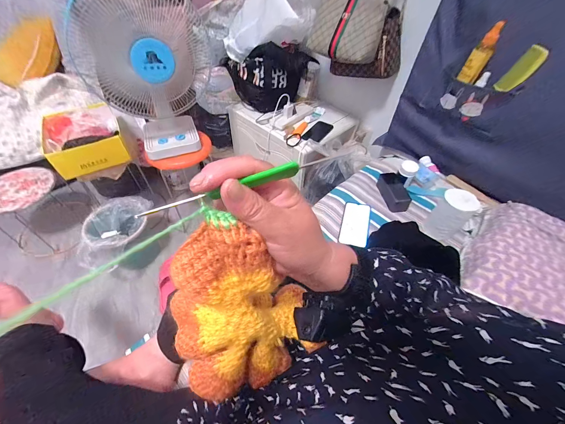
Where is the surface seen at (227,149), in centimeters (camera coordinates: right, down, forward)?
(-32.6, -37.0, 152.9)

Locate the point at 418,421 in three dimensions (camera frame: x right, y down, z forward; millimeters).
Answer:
(87, 134, 165)

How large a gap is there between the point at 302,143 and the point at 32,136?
4.766ft

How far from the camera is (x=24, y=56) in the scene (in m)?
1.617

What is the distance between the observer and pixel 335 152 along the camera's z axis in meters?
1.135

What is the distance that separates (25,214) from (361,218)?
170.2cm

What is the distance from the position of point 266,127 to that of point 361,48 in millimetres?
483

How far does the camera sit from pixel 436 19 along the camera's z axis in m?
0.797

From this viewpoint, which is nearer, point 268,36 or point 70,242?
point 268,36

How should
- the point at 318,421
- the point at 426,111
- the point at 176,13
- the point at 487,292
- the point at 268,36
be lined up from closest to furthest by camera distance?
the point at 318,421, the point at 487,292, the point at 426,111, the point at 268,36, the point at 176,13

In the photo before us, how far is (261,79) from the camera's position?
1177mm

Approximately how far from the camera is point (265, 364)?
295 millimetres

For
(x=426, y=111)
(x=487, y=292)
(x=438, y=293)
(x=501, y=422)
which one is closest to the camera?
(x=501, y=422)

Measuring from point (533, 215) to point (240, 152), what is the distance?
121.7 cm

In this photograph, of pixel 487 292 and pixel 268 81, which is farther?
pixel 268 81

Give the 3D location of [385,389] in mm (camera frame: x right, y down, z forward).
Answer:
(78, 134, 194)

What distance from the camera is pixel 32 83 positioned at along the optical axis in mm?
1533

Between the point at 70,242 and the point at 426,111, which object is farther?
the point at 70,242

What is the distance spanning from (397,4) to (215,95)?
90.7 cm

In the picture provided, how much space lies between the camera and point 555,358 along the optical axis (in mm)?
173

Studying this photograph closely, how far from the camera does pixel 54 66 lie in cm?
170.3

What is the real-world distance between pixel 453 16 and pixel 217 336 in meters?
1.054

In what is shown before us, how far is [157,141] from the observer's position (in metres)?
1.110
